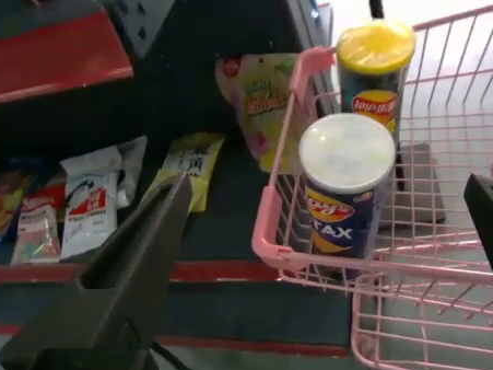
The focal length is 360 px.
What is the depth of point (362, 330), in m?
0.92
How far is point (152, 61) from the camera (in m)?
0.64
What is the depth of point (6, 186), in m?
0.86
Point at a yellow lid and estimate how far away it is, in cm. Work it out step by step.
Location: (377, 44)
Edges: (337, 47), (414, 47)
Size in the image = 414 - 337 = 77 px
Real size ~ 6.8 cm
Depth = focal length * real size / size in the image = 360 * 6.8 / 77 = 31.8 cm
